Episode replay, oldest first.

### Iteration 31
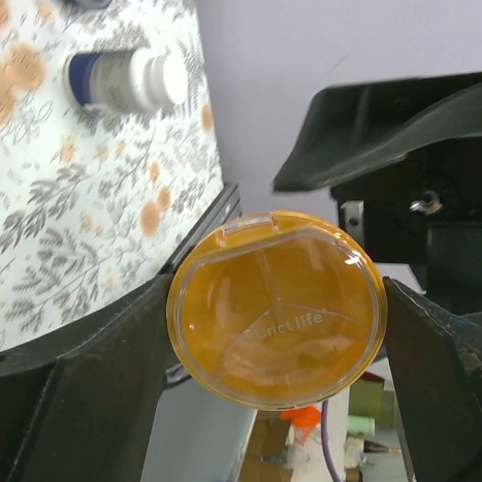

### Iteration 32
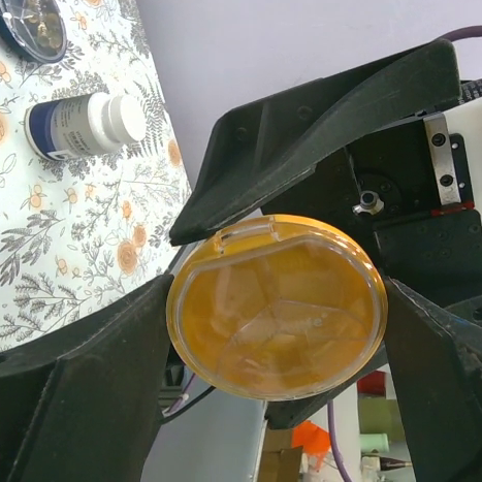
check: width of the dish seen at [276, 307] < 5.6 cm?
No

